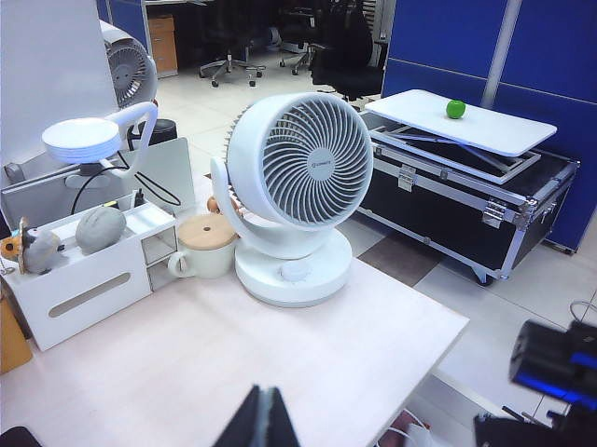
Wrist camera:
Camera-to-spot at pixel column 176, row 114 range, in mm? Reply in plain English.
About 3591 millimeters.
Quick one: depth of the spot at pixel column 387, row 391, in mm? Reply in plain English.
About 569 millimeters from the camera.
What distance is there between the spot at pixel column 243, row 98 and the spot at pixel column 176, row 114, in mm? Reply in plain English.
723 millimeters
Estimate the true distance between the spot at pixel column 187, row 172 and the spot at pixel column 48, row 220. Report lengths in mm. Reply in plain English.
~267 millimeters
